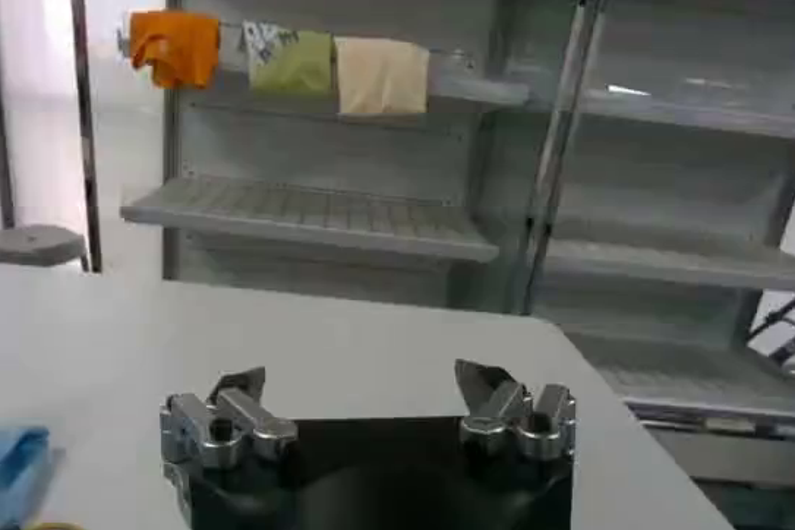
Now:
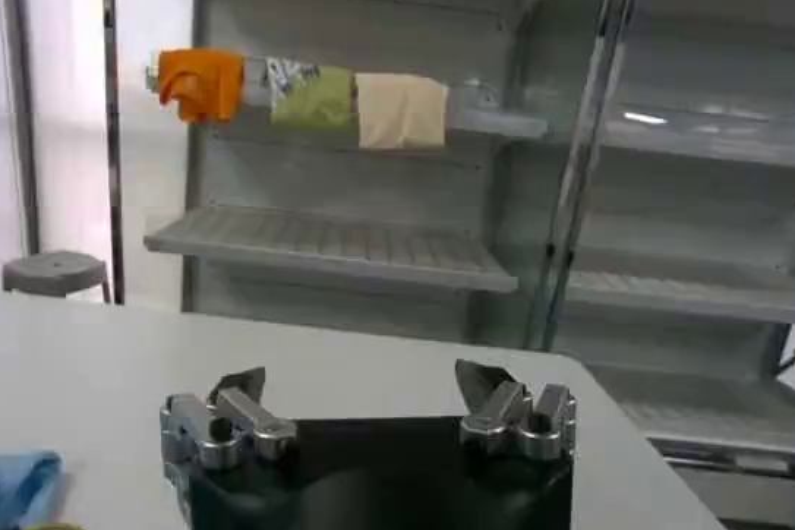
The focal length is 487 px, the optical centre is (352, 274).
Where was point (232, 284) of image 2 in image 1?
[213, 257]
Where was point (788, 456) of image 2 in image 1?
[756, 417]
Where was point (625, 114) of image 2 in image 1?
[607, 87]
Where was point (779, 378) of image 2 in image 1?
[750, 344]
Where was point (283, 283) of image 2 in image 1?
[265, 255]
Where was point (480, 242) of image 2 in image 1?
[462, 211]
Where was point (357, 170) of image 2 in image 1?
[339, 140]
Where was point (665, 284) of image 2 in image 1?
[643, 252]
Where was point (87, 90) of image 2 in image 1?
[57, 56]
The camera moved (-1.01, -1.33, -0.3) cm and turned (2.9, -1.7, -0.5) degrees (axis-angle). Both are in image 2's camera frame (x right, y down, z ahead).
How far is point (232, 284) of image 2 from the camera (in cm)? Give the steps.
Match in image 1: (213, 257)
Lens distortion: small
Without the rotation = (213, 257) rotated by (-2.9, 1.7, 0.5) degrees = (229, 281)
Shift in x = 229 - 232 = -3 px, too small to triangulate
Estimated depth ≈ 154.5 cm
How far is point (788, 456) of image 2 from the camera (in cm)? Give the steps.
Match in image 1: (756, 417)
Lens distortion: small
Without the rotation = (756, 417) rotated by (-2.9, 1.7, 0.5) degrees = (787, 452)
Shift in y = 452 - 456 = -4 px, too small to triangulate
Estimated depth ≈ 119.8 cm
